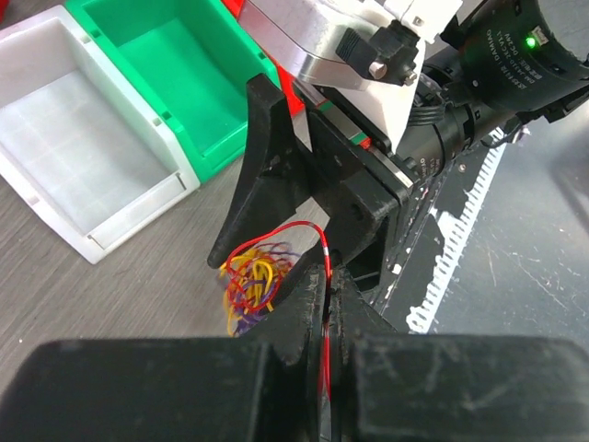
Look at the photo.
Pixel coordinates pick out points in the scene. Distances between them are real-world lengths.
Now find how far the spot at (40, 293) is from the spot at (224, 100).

262mm.

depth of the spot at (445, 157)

203mm.

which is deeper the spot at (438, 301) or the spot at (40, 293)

The spot at (438, 301).

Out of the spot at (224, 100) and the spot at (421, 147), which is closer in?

The spot at (421, 147).

